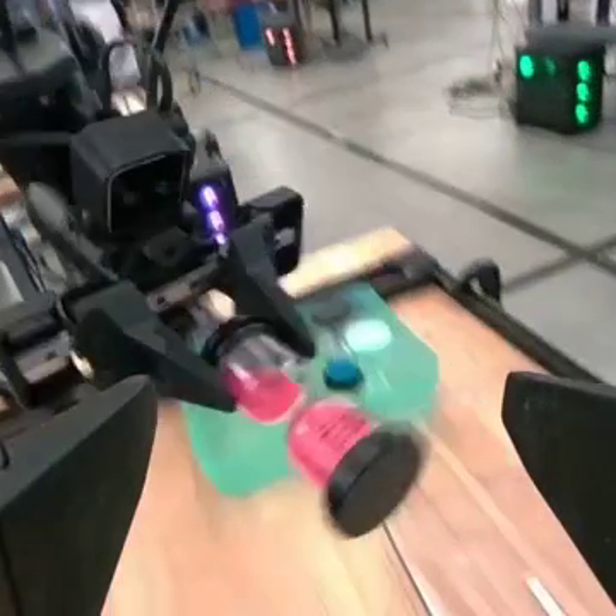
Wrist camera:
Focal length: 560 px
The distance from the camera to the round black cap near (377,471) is 20.3 centimetres.
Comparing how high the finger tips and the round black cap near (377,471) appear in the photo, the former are higher.
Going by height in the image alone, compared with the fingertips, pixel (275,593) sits lower.
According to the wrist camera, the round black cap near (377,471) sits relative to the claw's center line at 7.3 centimetres down.
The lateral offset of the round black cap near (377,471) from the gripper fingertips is 2.3 centimetres right.
